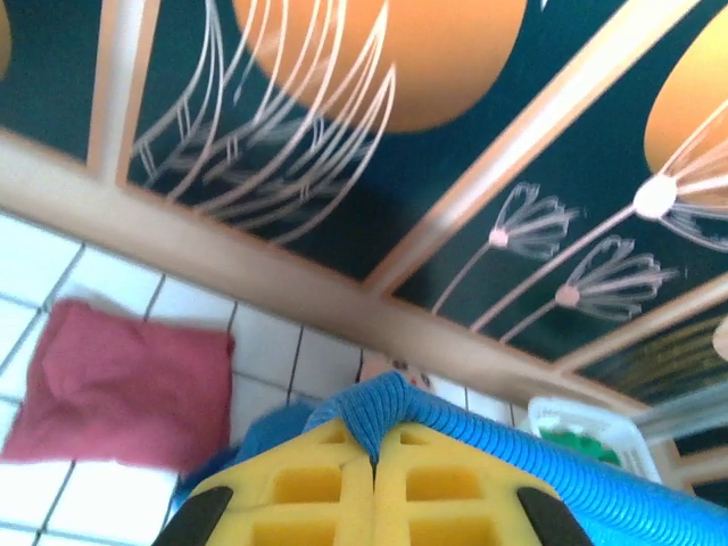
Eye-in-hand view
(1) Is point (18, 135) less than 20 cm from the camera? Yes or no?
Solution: No
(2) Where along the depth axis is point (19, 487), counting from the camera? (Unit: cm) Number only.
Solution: 40.5
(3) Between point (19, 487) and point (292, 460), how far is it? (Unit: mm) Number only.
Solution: 477
